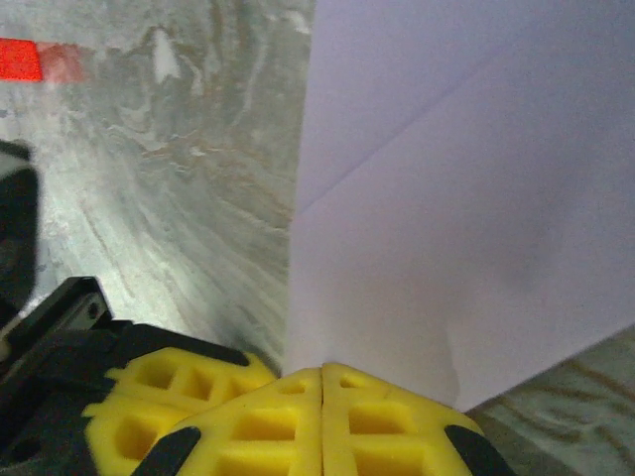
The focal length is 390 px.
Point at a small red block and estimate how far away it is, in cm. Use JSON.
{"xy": [18, 54], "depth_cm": 30.1}
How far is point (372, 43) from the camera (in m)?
0.072
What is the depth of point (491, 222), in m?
0.063
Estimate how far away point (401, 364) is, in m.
0.085
